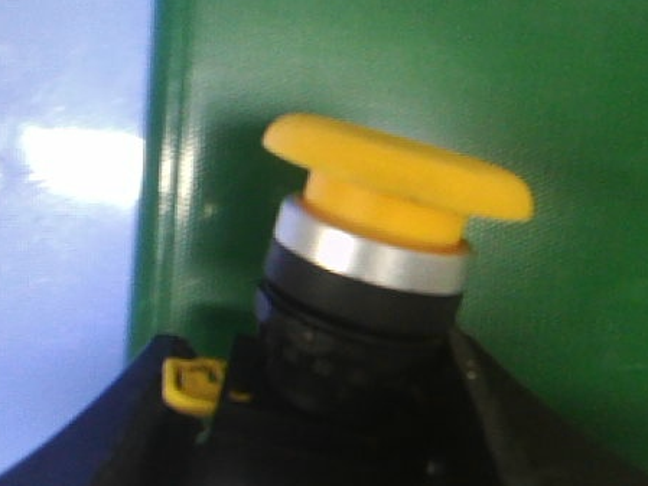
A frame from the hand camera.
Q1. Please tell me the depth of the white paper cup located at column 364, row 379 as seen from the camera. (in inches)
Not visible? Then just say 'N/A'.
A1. N/A

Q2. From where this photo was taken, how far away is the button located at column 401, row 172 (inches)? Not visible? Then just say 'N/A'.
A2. 3.9 inches

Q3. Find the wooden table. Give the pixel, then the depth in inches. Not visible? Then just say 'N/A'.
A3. N/A

